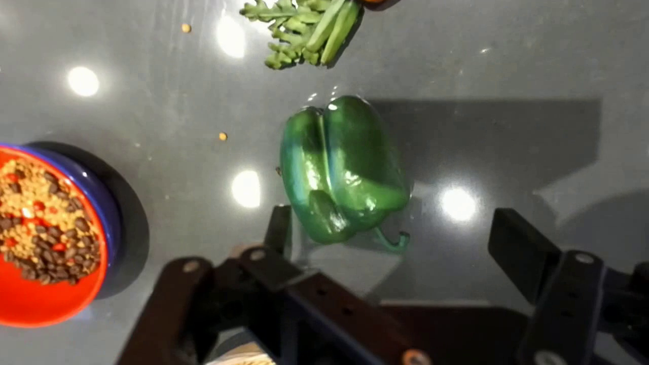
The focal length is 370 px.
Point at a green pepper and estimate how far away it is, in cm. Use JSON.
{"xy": [339, 172], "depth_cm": 20.5}
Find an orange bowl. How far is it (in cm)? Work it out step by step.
Pixel: (38, 307)
Endpoints: (60, 156), (60, 322)
Size in the image = 322 - 156 = 166 px
Real size: about 12.3 cm
Depth = focal length * real size / size in the image = 370 * 12.3 / 166 = 27.4 cm
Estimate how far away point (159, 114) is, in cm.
27.9
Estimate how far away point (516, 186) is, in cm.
28.0
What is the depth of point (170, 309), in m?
0.090
